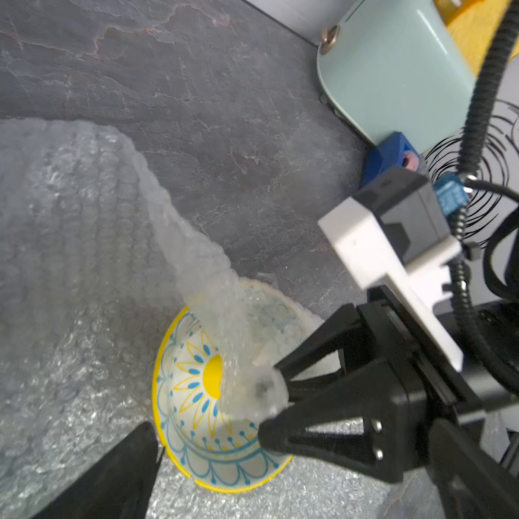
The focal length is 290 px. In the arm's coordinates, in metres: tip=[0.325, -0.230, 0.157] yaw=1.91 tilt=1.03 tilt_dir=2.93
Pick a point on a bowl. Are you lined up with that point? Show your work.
Bowl: at (194, 418)
Spot straight below the gripper: (168, 403)
Gap right in the picture ≈ 0.019 m
Gap up in the picture ≈ -0.010 m
Picture right, in the arm's axes = (cos(yaw), sin(yaw)) = (cos(1.91), sin(1.91)) = (-0.333, 0.943)
Picture up, in the arm's axes = (-sin(yaw), cos(yaw)) = (-0.943, -0.333)
Move = gap right * picture right + gap up * picture up = 0.019 * (-0.333, 0.943) + (-0.010) * (-0.943, -0.333) = (0.003, 0.021) m
Goal = tip + move = (0.325, -0.230) + (0.003, 0.021) = (0.328, -0.209) m
Length of the move = sqrt(0.003^2 + 0.021^2) = 0.021 m
Lined up (within 0.02 m)? 0.021 >= 0.02, so no
